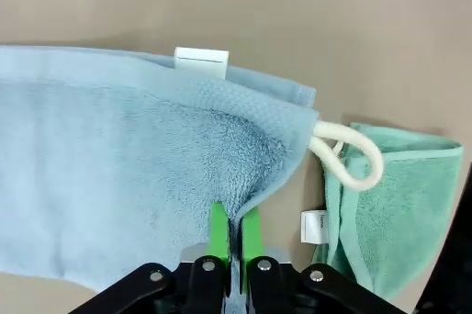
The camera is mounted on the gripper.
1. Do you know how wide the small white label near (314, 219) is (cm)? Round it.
2
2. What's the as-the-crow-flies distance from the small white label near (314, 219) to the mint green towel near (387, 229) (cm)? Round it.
9
